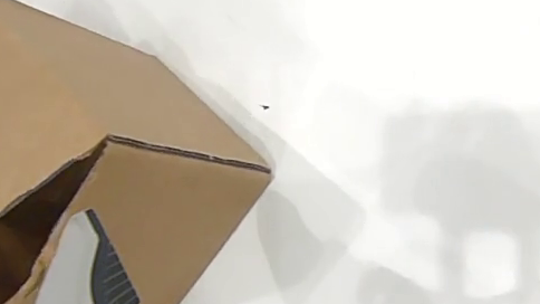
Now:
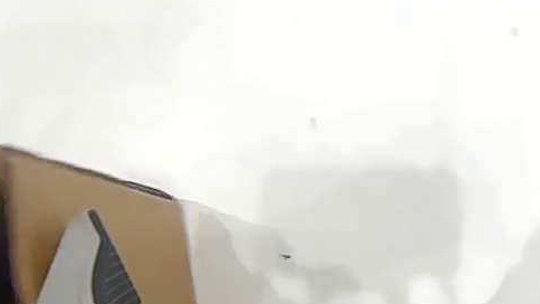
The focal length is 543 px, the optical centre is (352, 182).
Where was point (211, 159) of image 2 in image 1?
[211, 24]
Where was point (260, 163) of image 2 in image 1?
[249, 27]
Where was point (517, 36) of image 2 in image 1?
out of view
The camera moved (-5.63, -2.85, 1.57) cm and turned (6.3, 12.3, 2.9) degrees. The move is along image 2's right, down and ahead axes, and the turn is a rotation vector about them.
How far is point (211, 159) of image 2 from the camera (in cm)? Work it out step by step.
Match in image 1: (211, 24)
Lens distortion: small
Without the rotation = (211, 24) rotated by (-6.3, -12.3, -2.9) degrees = (76, 87)
Parallax in x = 76 - 211 = -135 px
Pixels from centre = 76 - 352 = -276 px
Depth = (focal length × move right - pixels from centre × move ahead) / parallax = (543 × (-5.63) - (-276) × 1.57) / (-135) = (-3057.09 - (-433.32)) / (-135) = -2623.77 / (-135) = 19.4 cm
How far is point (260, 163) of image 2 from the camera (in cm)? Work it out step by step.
Match in image 1: (249, 27)
Lens distortion: small
Without the rotation = (249, 27) rotated by (-6.3, -12.3, -2.9) degrees = (119, 90)
Parallax in x = 119 - 260 = -141 px
Pixels from centre = 119 - 352 = -233 px
Depth = (focal length × move right - pixels from centre × move ahead) / parallax = (543 × (-5.63) - (-233) × 1.57) / (-141) = (-3057.09 - (-365.81)) / (-141) = -2691.28 / (-141) = 19.1 cm
